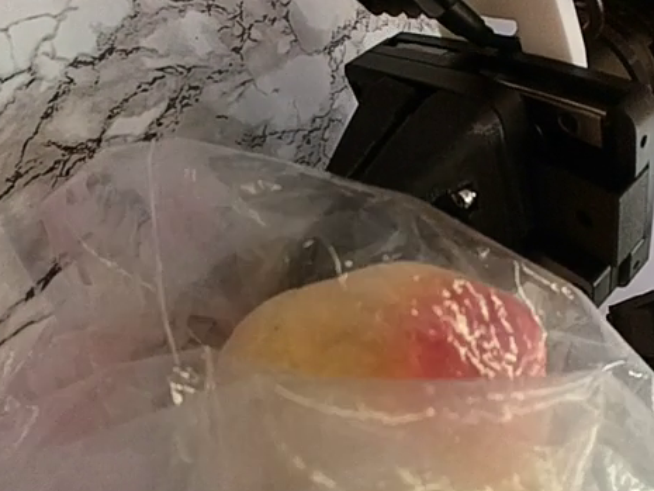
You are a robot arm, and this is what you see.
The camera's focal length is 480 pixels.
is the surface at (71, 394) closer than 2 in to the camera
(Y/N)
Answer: N
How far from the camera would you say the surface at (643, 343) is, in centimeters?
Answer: ~39.4 cm
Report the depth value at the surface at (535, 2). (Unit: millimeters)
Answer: ~98 mm
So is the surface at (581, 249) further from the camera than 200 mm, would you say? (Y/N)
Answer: N
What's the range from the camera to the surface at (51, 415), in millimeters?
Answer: ~82 mm
